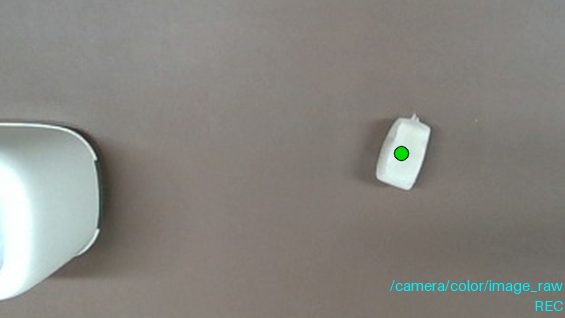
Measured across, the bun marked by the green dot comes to 3.9 centimetres.
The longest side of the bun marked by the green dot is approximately 6.8 centimetres.
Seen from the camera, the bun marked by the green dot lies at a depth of 58.6 centimetres.
